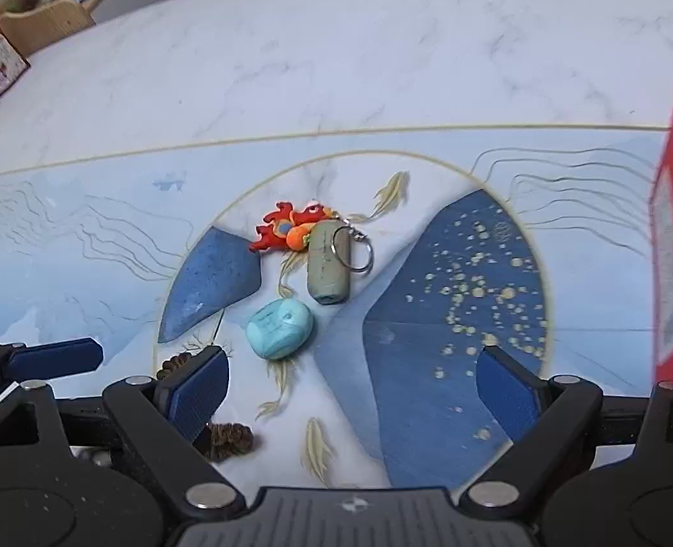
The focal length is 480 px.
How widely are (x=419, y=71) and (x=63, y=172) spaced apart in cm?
38.4

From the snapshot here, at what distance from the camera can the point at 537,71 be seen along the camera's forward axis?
1.062ft

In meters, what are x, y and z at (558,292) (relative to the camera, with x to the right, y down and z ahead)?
(0.122, 0.012, 0.245)

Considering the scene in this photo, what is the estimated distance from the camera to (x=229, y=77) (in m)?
0.438

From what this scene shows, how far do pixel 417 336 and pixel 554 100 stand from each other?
20.0 centimetres

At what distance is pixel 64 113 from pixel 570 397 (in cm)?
64.5

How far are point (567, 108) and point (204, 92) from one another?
33.1cm

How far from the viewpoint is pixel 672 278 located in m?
0.192

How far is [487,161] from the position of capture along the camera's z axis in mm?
300

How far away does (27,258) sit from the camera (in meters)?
0.408

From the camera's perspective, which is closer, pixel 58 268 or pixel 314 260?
pixel 314 260

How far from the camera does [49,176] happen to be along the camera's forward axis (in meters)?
0.466

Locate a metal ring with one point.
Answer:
(351, 248)

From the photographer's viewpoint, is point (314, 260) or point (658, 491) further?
point (314, 260)

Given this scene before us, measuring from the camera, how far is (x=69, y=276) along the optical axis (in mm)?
373

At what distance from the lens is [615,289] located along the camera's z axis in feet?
0.767

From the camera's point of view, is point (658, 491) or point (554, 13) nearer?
point (658, 491)

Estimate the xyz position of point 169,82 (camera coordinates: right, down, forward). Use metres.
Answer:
(-0.183, -0.204, 0.471)
